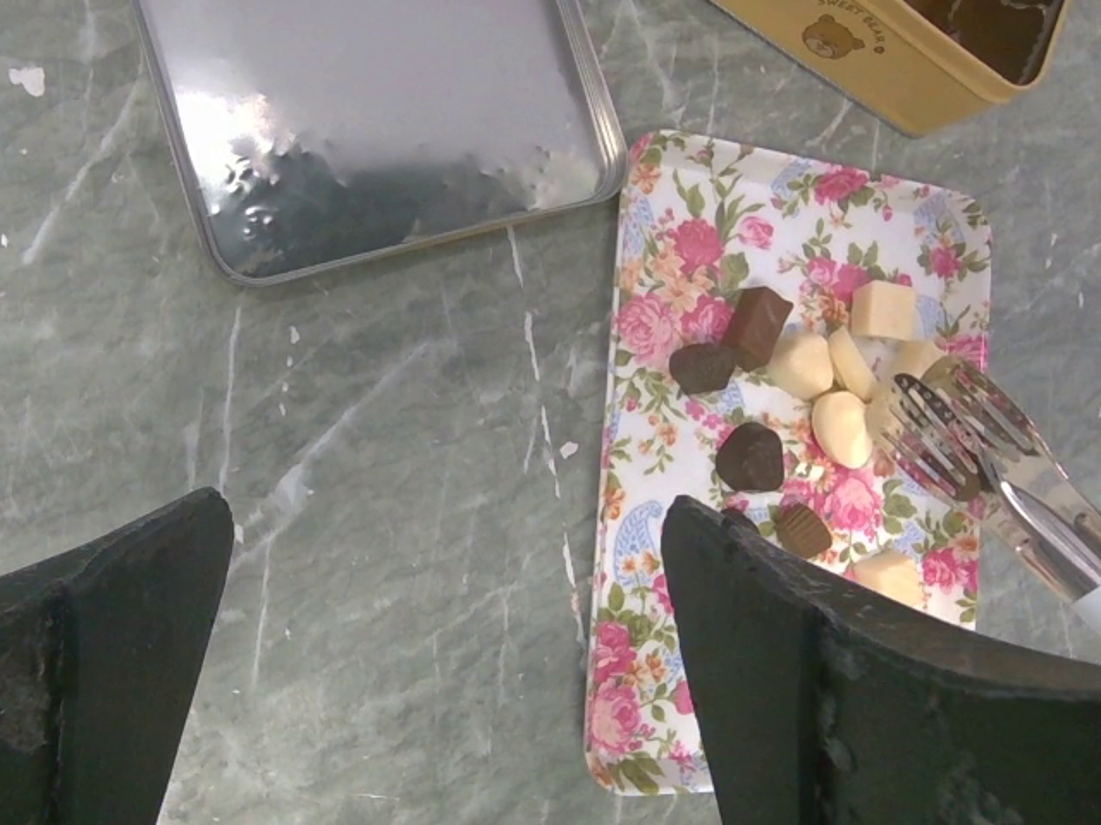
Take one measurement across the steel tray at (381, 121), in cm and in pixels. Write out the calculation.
Real size ≈ 18.9 cm
Edge pixels: (173, 150), (589, 47)
Apparent size = sqrt((589 - 173)^2 + (150 - 47)^2) = 429 px
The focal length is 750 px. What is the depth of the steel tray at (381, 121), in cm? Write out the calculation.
Depth = focal length * real size / apparent size = 750 * 18.9 / 429 = 33.0 cm
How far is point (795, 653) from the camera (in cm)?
8.7
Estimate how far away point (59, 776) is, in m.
0.089
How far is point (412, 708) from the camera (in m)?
0.313
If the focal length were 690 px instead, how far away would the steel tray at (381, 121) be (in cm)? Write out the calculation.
Depth = focal length * real size / apparent size = 690 * 18.9 / 429 = 30.4 cm
